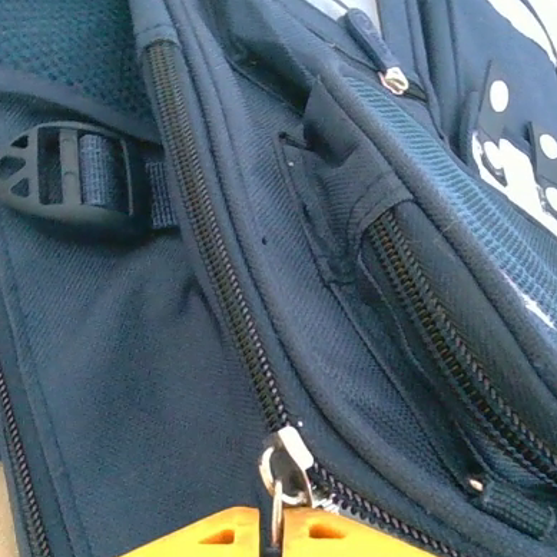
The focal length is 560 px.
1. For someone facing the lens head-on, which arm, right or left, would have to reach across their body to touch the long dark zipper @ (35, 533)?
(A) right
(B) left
B
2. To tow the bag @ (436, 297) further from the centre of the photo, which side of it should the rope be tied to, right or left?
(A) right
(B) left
A
